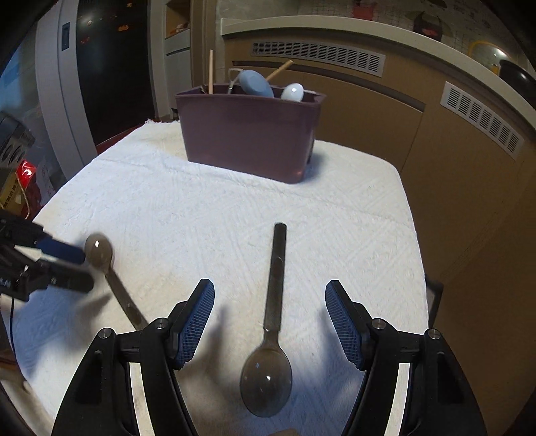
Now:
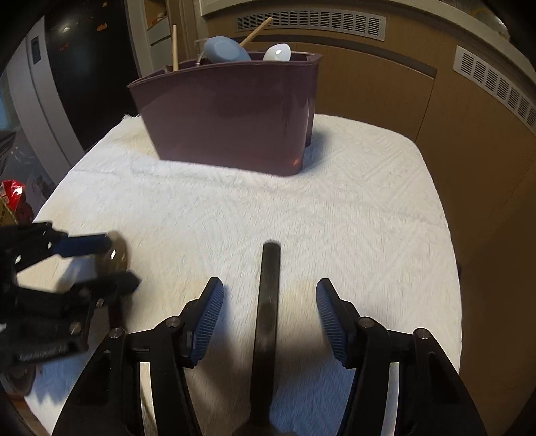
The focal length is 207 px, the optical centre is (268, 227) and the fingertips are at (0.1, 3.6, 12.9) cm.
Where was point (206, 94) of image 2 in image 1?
[240, 116]
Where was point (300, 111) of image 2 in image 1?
[306, 138]
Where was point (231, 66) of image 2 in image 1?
[261, 99]
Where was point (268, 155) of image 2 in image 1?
[279, 167]
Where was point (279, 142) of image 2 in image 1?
[289, 158]
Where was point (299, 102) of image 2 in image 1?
[305, 130]
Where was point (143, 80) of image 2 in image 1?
[185, 95]
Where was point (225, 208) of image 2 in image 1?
[246, 200]
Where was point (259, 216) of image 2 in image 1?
[272, 207]
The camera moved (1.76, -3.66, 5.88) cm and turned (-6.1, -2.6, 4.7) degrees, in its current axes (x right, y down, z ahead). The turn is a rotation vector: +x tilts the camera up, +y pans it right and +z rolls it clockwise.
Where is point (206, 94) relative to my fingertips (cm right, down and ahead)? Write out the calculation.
Same point in image 1: (240, 116)
Lens distortion: too large to triangulate
Estimated depth ≈ 13.4 cm
Right of the camera ≈ -4.9 cm
Down from the camera ≈ -10.6 cm
From the fingertips = (right, down, depth) − fingertips = (-4.9, -10.6, 13.4) − (0.1, 3.6, 12.9) = (-5.0, -14.2, 0.5) cm
Would closing now pinch that exact spot? no
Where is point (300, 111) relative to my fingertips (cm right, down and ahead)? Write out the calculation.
Same point in image 1: (306, 138)
Lens distortion: too large to triangulate
Estimated depth ≈ 13.6 cm
Right of the camera ≈ 2.4 cm
Down from the camera ≈ -8.6 cm
From the fingertips = (right, down, depth) − fingertips = (2.4, -8.6, 13.6) − (0.1, 3.6, 12.9) = (2.3, -12.2, 0.7) cm
Would closing now pinch that exact spot? no
